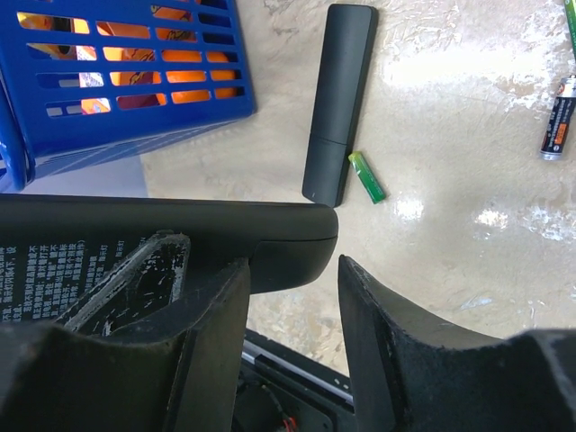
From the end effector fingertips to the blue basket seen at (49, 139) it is 159 mm.
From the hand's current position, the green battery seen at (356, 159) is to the right.
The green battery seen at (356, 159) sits 271 mm from the camera.
